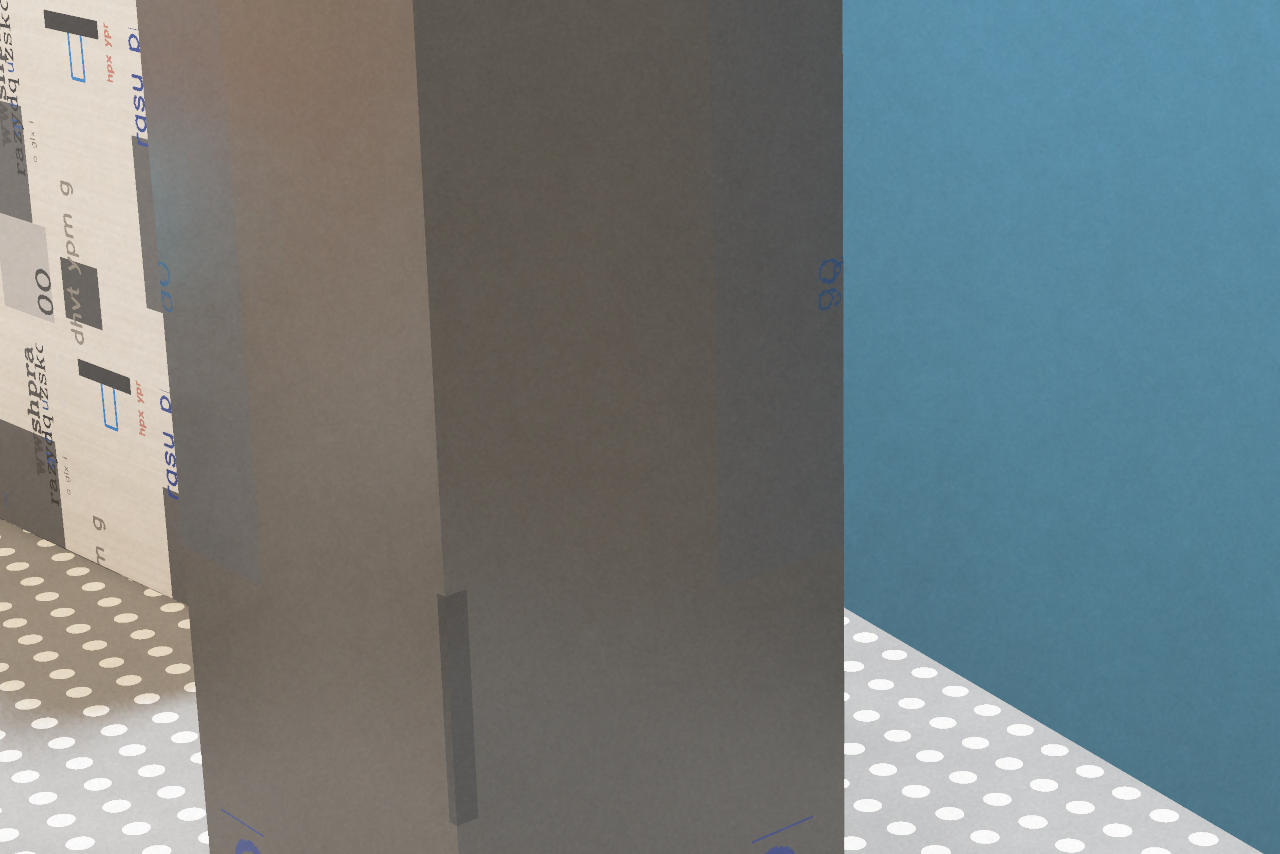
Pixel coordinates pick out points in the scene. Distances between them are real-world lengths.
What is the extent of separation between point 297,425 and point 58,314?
23.8cm

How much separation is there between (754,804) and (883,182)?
428 millimetres

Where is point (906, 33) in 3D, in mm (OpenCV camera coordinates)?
(76, -113, 787)

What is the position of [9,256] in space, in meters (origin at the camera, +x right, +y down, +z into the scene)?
(-0.141, -0.038, 0.611)

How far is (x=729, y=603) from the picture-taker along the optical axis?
0.393m

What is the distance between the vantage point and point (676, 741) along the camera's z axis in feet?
1.290

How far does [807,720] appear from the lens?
410mm

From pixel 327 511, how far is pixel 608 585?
0.040 m

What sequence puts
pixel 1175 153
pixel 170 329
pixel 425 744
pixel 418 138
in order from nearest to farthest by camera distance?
pixel 418 138
pixel 425 744
pixel 170 329
pixel 1175 153

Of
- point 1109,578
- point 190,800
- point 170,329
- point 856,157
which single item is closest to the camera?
point 170,329

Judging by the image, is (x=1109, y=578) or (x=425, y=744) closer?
(x=425, y=744)

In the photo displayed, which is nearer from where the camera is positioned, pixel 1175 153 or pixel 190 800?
pixel 190 800

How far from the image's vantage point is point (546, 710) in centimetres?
37.5

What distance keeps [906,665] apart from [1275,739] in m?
0.186

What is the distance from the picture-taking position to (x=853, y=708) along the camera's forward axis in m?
0.535

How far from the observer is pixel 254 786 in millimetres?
413

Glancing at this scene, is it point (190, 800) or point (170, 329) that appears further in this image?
point (190, 800)

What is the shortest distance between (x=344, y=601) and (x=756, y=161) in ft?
0.273

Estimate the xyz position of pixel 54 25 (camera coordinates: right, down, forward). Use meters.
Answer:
(-0.122, -0.084, 0.573)

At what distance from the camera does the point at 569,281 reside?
36.0 centimetres

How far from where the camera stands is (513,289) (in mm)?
354

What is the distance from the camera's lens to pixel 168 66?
383 millimetres
